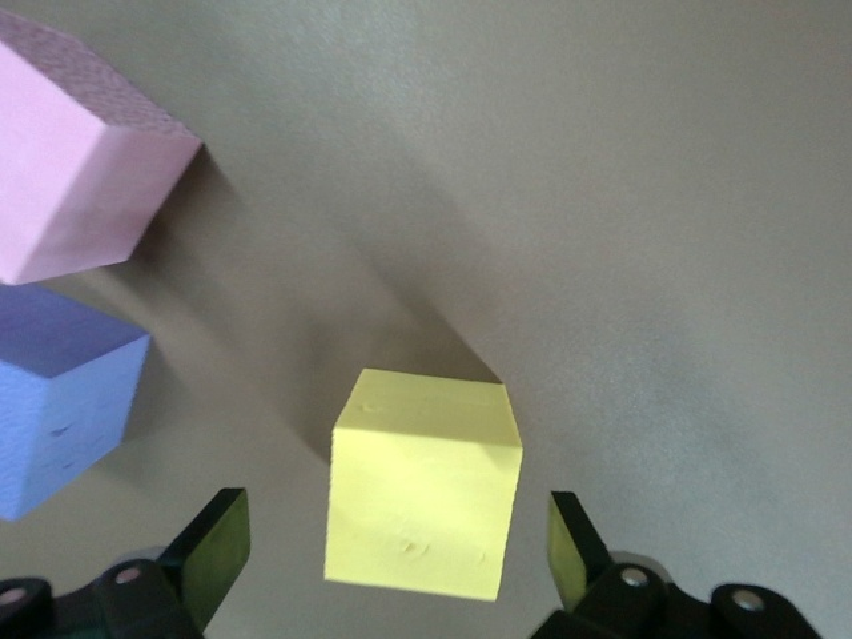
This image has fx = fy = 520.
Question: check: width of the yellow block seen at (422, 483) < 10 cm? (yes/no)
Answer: yes

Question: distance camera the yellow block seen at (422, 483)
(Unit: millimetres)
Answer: approx. 173 mm

